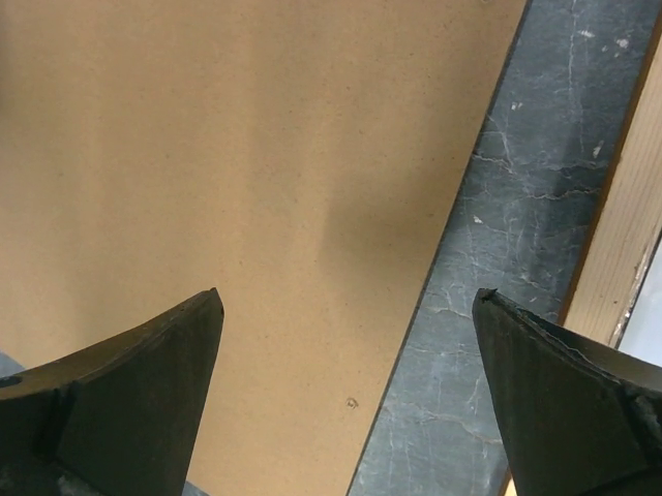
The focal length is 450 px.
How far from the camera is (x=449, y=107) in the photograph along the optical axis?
161 millimetres

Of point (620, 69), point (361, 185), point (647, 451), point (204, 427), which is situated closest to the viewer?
point (647, 451)

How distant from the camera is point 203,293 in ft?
0.447

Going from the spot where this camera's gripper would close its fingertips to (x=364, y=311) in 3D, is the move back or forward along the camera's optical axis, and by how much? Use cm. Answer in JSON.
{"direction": "forward", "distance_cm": 5.0}

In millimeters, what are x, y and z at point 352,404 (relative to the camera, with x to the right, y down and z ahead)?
(11, 76, 216)

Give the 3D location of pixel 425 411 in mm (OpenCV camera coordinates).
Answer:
(43, 74, 199)

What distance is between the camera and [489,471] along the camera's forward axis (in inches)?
7.57

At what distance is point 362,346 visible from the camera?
20.5 cm

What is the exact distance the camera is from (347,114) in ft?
0.587

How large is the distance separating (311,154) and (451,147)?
2.33 inches

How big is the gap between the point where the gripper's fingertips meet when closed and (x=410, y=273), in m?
0.045

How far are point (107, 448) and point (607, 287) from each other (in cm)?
14.0

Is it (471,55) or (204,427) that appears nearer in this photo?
(471,55)

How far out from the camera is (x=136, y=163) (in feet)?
0.784

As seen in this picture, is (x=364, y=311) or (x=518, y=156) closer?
(x=518, y=156)

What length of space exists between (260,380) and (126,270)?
103 millimetres

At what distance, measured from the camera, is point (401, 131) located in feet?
0.560

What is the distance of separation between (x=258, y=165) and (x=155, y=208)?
7.2cm

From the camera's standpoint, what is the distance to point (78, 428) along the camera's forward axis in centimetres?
7.3

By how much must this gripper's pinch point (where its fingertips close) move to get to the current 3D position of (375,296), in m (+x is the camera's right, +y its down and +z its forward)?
(0.014, 0.004, 0.045)

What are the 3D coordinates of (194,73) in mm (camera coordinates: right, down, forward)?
(-62, -80, 207)

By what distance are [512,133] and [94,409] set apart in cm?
14.5

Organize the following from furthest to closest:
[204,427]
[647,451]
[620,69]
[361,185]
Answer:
[204,427], [361,185], [620,69], [647,451]

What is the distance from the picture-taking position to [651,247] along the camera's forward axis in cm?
13.7

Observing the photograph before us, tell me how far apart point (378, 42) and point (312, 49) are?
28 mm

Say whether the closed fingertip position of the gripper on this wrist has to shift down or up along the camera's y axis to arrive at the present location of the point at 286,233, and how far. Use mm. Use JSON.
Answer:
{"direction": "up", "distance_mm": 24}

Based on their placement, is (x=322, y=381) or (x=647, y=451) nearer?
(x=647, y=451)
